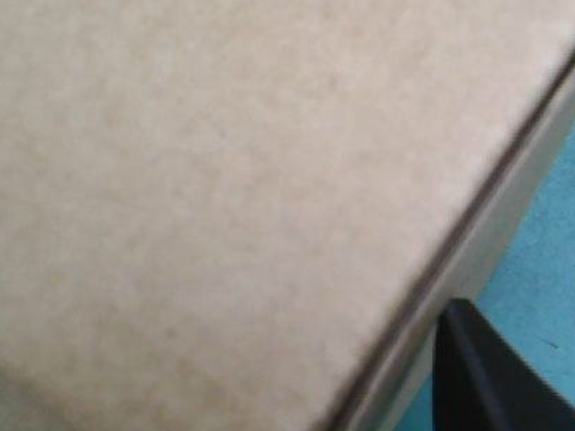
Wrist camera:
In camera coordinates, the surface at (x=531, y=236) has a depth of 25.4 cm.
The z-distance from the camera to the surface at (x=198, y=352) is 7.7 cm.
The nearer to the camera, of the surface at (x=529, y=231) and the surface at (x=28, y=375), is the surface at (x=28, y=375).
